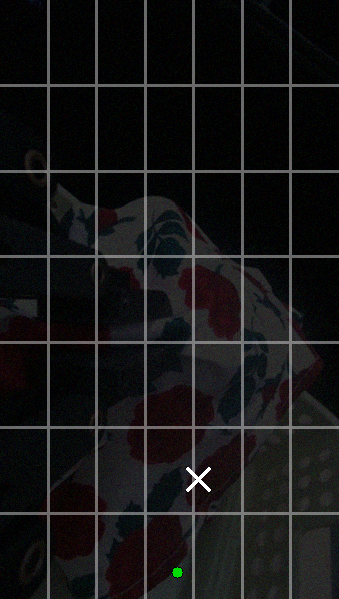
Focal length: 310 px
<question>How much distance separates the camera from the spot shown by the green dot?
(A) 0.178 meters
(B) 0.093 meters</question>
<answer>A</answer>
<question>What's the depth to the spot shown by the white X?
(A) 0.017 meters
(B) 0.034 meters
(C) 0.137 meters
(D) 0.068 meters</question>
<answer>C</answer>
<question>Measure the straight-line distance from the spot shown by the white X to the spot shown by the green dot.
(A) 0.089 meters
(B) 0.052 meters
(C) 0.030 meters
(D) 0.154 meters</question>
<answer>A</answer>
